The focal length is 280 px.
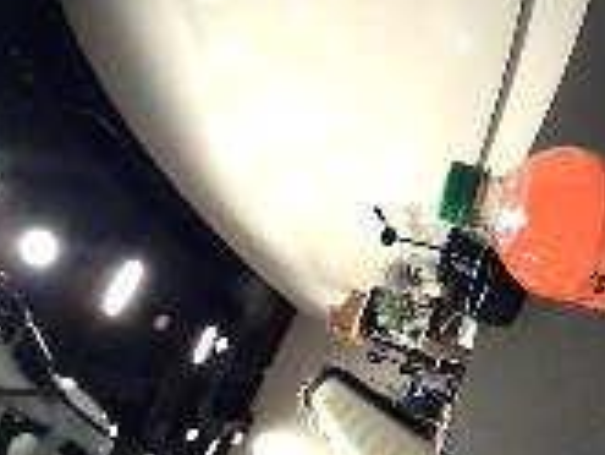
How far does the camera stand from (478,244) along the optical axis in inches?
48.40

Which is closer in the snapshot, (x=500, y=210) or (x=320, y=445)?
(x=500, y=210)

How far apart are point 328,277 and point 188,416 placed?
4.115m

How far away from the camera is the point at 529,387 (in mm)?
301

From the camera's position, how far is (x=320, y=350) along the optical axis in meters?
6.585

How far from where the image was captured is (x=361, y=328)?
8.528 feet

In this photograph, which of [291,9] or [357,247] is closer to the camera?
[291,9]

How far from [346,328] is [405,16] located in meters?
2.710

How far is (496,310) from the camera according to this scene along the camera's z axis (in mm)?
484

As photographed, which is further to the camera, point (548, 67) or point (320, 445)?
point (320, 445)

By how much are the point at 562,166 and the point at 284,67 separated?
112.2cm

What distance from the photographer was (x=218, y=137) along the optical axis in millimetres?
1799

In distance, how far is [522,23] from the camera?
429 millimetres

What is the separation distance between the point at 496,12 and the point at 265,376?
301.04 inches

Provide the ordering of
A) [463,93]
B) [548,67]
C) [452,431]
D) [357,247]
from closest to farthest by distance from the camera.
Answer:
[548,67]
[452,431]
[463,93]
[357,247]

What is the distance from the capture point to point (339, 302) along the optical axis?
4079mm

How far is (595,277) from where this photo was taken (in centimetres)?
6.4

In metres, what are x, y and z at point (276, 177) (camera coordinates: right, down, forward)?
(-0.173, -0.315, 1.817)

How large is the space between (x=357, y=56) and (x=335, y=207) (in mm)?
1037

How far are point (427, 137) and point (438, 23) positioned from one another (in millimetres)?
426

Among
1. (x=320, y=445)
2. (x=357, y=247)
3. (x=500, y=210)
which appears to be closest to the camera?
(x=500, y=210)

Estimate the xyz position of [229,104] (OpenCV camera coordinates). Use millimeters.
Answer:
(-416, -637, 1425)

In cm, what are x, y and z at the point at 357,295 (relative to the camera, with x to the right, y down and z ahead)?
(56.6, 74.1, 295.4)
